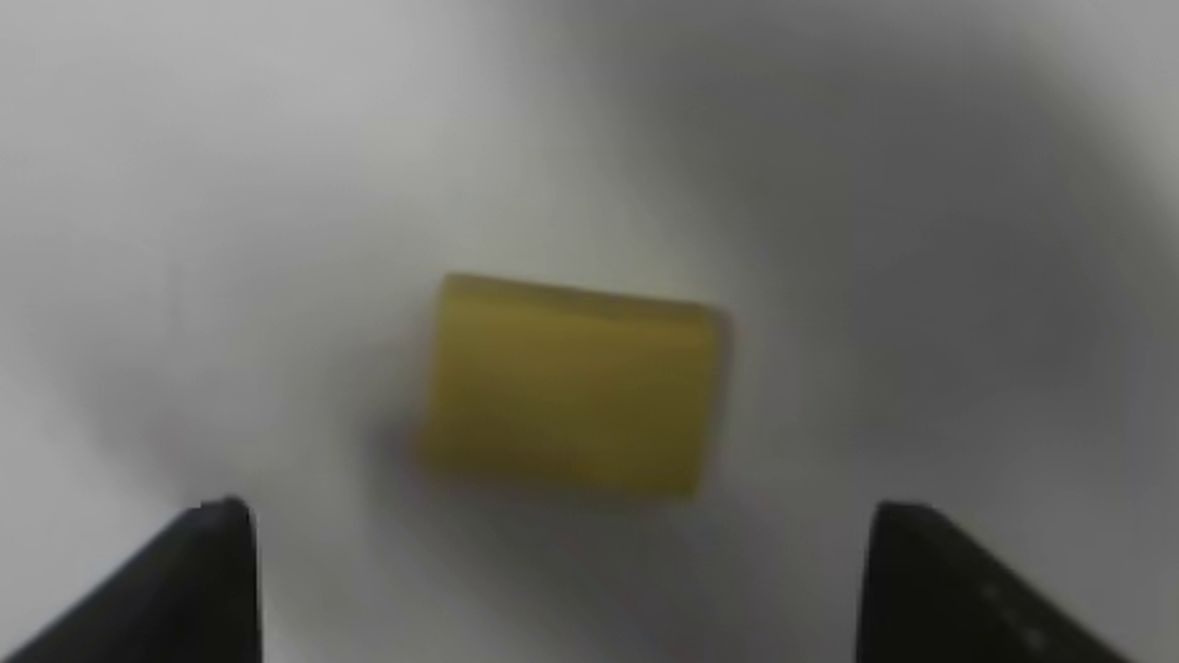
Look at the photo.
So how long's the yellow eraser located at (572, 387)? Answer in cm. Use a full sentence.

Lengthwise, the yellow eraser located at (572, 387) comes in at around 3.0 cm.

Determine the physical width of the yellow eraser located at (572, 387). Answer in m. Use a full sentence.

The span of the yellow eraser located at (572, 387) from edge to edge is 0.021 m.

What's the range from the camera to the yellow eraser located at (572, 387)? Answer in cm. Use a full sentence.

From where the picture was taken, the yellow eraser located at (572, 387) is about 13.5 cm away.

